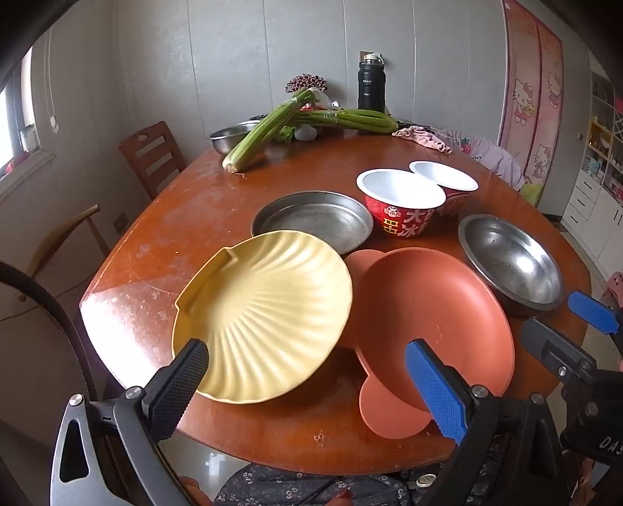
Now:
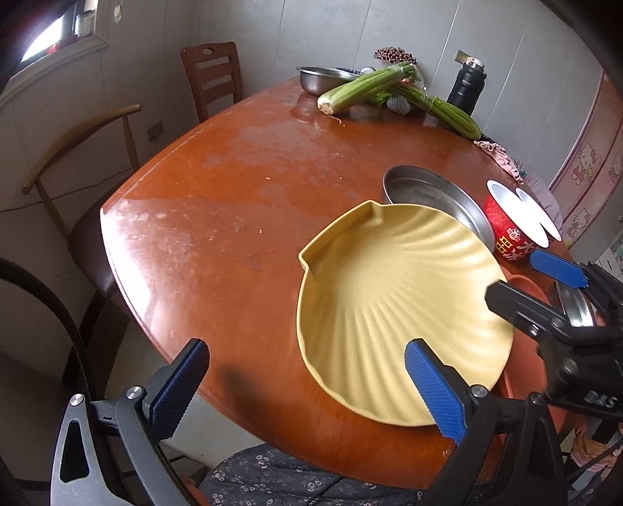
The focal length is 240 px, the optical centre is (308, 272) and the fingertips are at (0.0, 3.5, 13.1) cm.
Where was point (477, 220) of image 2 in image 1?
[359, 214]
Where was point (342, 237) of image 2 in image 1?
[209, 282]
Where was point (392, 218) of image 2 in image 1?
[245, 253]
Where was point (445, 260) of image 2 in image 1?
[293, 269]
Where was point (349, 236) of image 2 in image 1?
[215, 279]
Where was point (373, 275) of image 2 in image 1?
[236, 300]
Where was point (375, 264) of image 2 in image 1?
[238, 292]
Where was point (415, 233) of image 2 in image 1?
[267, 258]
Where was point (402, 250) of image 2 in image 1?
[258, 275]
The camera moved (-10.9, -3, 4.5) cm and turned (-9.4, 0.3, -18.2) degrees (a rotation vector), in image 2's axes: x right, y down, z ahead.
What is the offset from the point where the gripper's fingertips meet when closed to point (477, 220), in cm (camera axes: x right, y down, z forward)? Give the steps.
In image 1: (359, 214)
Lens distortion: too large to triangulate
Depth by eye ≈ 22.7 cm
Right of the camera ≈ 19.9 cm
Down from the camera ≈ -6.2 cm
Offset = (right, down, depth) - fingertips = (19.9, -6.2, 22.7) - (0.0, 3.5, 13.1) = (19.9, -9.7, 9.6) cm
Between the fingers? no
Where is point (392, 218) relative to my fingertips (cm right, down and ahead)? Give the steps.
In image 1: (245, 253)
Lens distortion: small
With the camera's turn undone = (245, 253) rotated by (9.4, -0.3, 18.2) degrees = (257, 193)
Parallax in x = 257 - 392 = -135 px
Pixels from centre = 257 - 308 = -51 px
Depth = (focal length * move right - pixels from centre * move ahead) / parallax = (240 * (-10.9) - (-51) * 4.5) / (-135) = (-2616 - (-229.5)) / (-135) = -2386.5 / (-135) = 17.7 cm
Right of the camera ≈ 6.6 cm
Down from the camera ≈ -4.3 cm
Offset = (right, down, depth) - fingertips = (6.6, -4.3, 17.7) - (0.0, 3.5, 13.1) = (6.6, -7.8, 4.6) cm
Between the fingers? no
